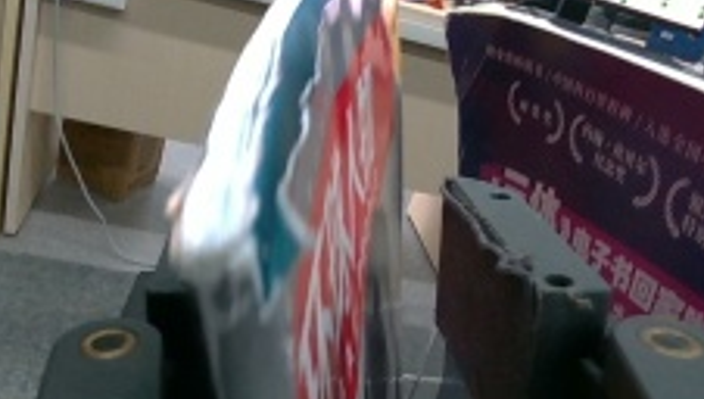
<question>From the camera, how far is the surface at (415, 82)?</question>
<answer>4.9 feet</answer>
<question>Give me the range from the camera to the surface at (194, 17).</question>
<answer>4.4 feet</answer>
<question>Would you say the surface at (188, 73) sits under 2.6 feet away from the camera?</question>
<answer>no</answer>
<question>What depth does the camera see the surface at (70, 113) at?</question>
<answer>4.6 feet</answer>
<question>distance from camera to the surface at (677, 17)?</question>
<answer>5.9 feet</answer>
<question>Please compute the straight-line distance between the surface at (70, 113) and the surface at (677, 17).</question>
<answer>5.0 feet</answer>
